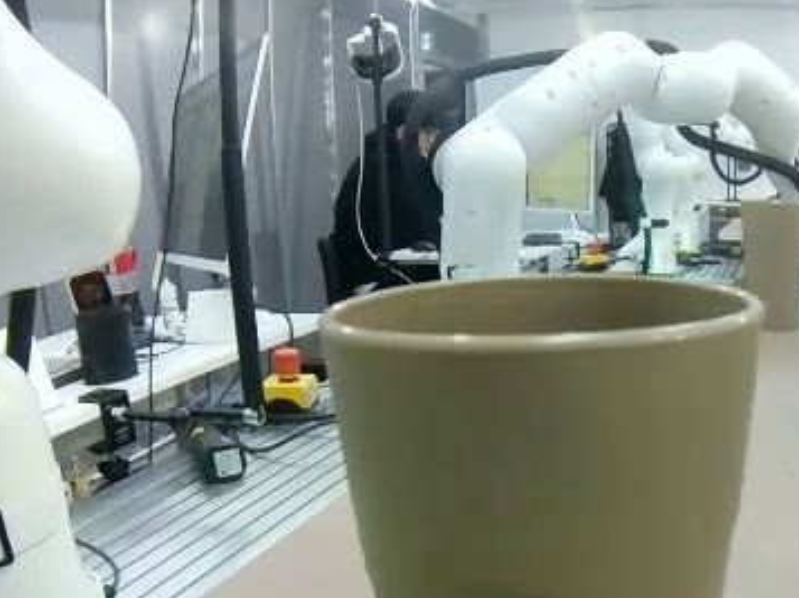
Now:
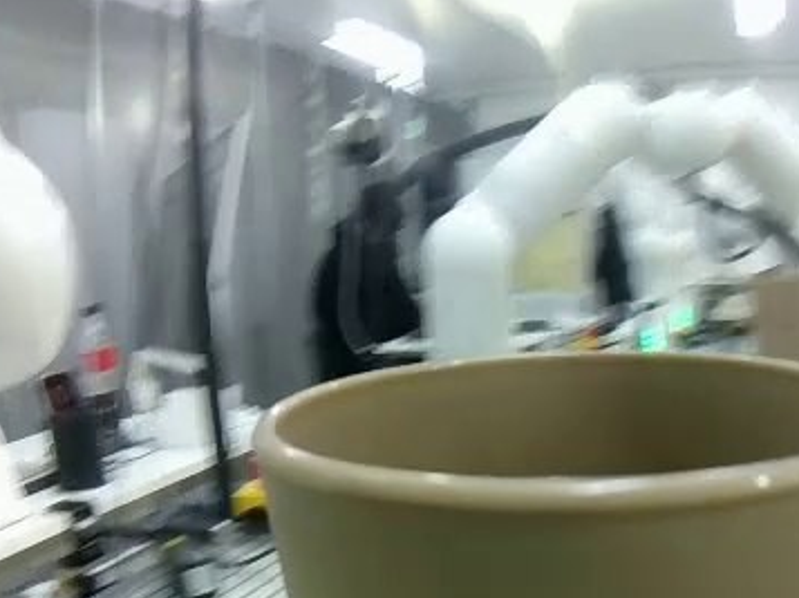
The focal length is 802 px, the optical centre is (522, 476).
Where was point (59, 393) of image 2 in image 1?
[89, 291]
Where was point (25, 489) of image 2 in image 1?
[54, 382]
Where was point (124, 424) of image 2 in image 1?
[150, 321]
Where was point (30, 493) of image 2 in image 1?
[59, 386]
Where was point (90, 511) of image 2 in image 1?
[124, 399]
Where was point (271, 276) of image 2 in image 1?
[280, 186]
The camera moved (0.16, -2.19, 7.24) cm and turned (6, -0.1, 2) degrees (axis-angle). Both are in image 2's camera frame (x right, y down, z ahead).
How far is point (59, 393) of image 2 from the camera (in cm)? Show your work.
Same point in image 1: (89, 291)
Lens distortion: too large to triangulate
Depth ≈ 93.7 cm
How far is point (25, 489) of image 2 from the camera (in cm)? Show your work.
Same point in image 1: (54, 382)
Lens distortion: too large to triangulate
Depth ≈ 92.9 cm
